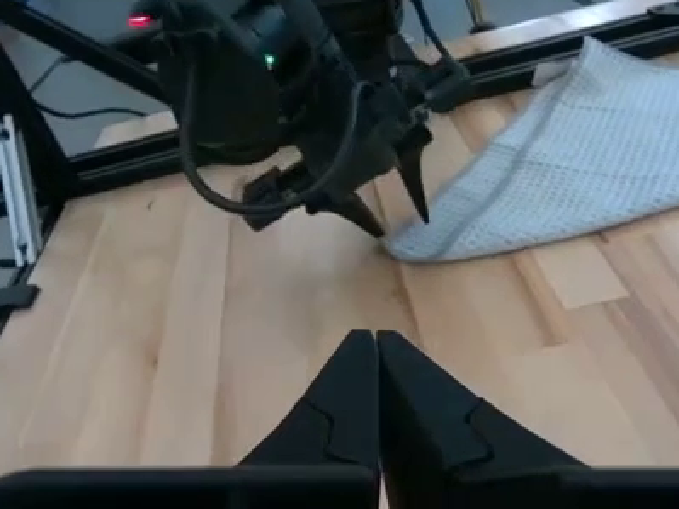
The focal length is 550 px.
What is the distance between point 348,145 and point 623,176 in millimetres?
246

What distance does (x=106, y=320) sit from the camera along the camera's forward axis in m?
0.43

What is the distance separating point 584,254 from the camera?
15.16 inches

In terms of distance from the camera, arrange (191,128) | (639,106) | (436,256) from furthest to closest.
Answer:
(639,106) → (436,256) → (191,128)

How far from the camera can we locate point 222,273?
450 mm

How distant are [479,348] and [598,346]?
6.8 centimetres

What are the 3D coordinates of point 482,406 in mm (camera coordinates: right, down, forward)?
(19, 20, 74)

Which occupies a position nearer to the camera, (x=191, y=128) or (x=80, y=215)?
(x=191, y=128)

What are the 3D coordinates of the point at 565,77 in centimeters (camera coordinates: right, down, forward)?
(22.6, -17.7, 55.4)

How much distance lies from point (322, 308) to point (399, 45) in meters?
0.38

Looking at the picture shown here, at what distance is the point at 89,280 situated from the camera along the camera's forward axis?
0.48 metres

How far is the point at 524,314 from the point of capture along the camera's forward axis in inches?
14.03

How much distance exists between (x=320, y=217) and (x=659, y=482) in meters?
0.45

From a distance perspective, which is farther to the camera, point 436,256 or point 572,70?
point 572,70

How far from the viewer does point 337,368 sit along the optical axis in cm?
8.6

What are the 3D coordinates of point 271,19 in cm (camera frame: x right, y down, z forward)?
(-3.6, -12.4, 29.2)

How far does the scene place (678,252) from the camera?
14.54 inches

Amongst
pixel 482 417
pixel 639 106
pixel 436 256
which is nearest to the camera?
pixel 482 417

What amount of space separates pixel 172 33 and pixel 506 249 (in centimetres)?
26.4

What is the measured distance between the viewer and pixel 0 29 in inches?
20.60

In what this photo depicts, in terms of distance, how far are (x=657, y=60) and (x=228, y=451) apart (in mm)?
569

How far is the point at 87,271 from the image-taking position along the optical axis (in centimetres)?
49.4

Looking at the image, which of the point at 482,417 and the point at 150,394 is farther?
the point at 150,394
